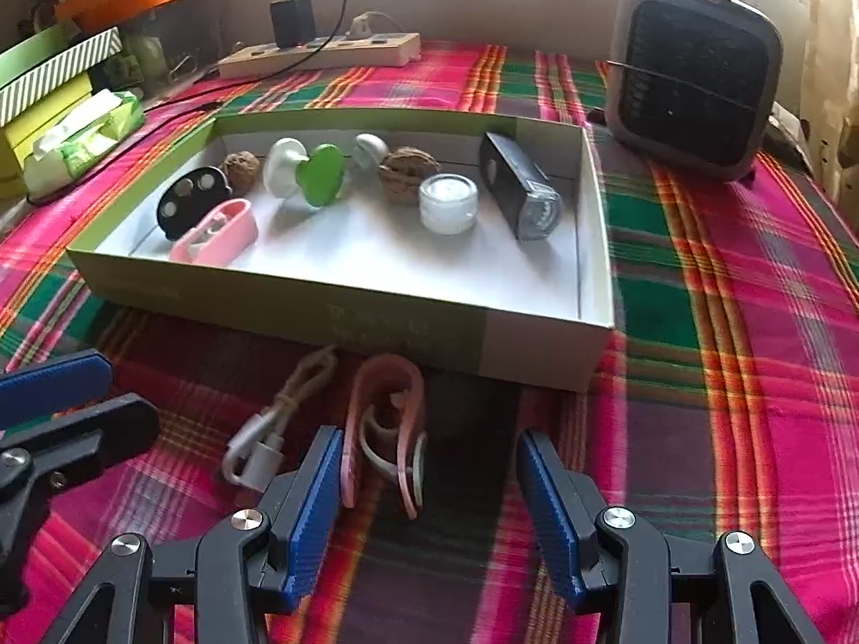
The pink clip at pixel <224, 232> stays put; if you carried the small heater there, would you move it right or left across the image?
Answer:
Left
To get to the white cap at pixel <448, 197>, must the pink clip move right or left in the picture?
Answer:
Right
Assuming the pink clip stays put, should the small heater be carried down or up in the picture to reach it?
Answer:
Down
